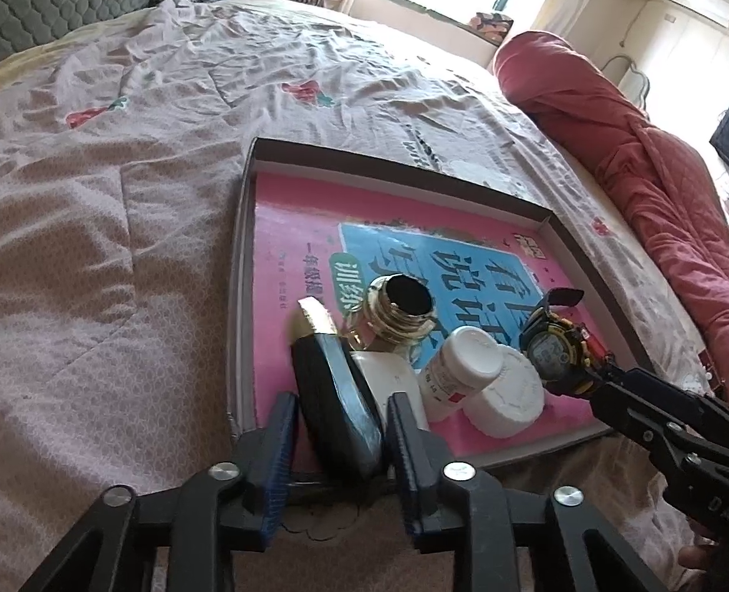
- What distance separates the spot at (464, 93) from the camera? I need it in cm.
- Approx. 65.2 centimetres
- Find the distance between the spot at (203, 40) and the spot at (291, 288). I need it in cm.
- Approx. 51.3 centimetres
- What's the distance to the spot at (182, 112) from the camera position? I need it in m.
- Approx. 0.273 metres
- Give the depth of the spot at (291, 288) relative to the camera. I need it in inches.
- Approx. 7.4 inches
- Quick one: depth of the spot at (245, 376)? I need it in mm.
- Approx. 138 millimetres
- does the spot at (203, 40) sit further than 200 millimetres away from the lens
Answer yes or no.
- Yes
